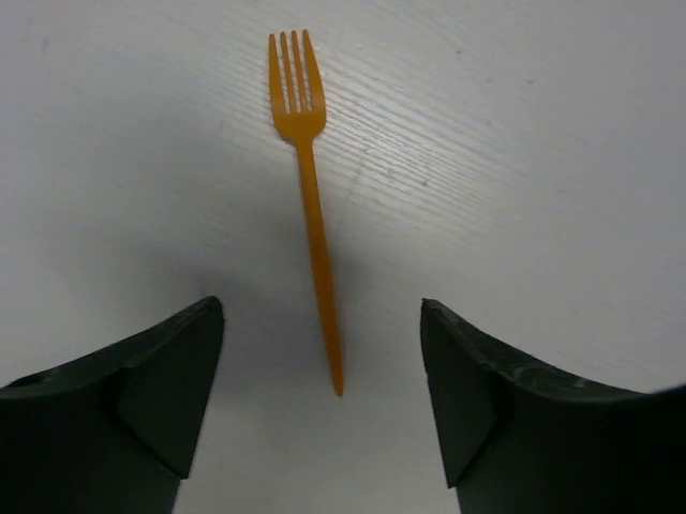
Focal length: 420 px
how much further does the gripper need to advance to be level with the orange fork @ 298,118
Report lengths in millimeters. Roughly 81 mm ahead of the tips.
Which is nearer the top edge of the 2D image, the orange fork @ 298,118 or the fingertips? The orange fork @ 298,118 is nearer the top of the 2D image than the fingertips.
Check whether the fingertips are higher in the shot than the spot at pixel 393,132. No.
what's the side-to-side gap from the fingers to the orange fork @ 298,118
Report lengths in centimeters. From here, 1.1 cm left.
